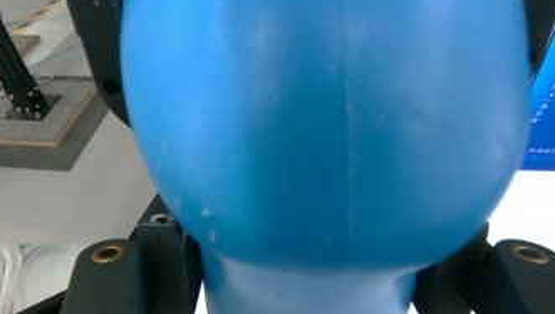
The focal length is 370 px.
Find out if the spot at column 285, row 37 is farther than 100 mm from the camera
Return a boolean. False
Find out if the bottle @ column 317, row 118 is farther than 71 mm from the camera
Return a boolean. False
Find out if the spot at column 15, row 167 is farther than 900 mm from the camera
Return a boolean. True
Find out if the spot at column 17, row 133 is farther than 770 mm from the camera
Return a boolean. True
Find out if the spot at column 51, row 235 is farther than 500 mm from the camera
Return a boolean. True
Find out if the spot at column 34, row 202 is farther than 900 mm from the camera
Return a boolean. True
